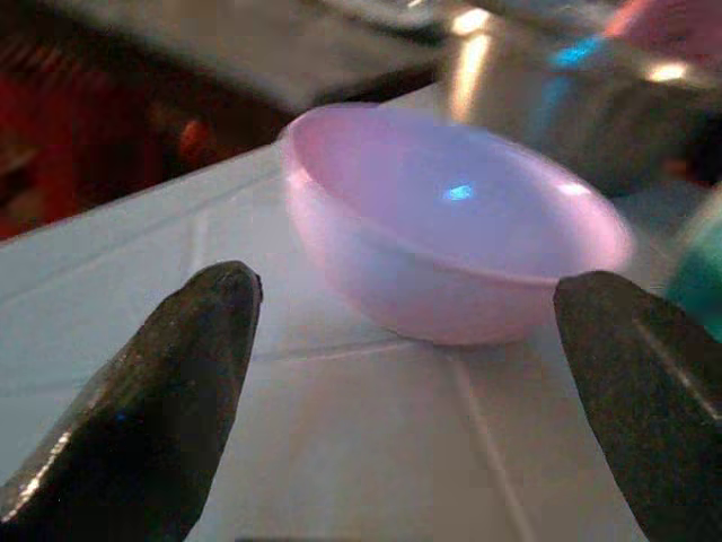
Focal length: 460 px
Of pixel (x=67, y=280) and pixel (x=218, y=186), the lower depth value goes to pixel (x=67, y=280).
The distance of pixel (x=475, y=285) from pixel (x=69, y=337) is about 14.2 cm.
Given pixel (x=688, y=261) and pixel (x=475, y=285), the farther one from the lens is pixel (x=688, y=261).
In camera coordinates, pixel (x=69, y=337) has a depth of 16.3 cm.
Pixel (x=688, y=261) and pixel (x=67, y=280) sit about 26.5 cm from each other.
Along the camera's viewing axis, pixel (x=397, y=395) is 18.0 cm out.
In this image, the depth of pixel (x=58, y=276) is roughly 18.4 cm.
Straight-line distance, pixel (x=218, y=186) to pixel (x=58, y=276): 10.8 cm.
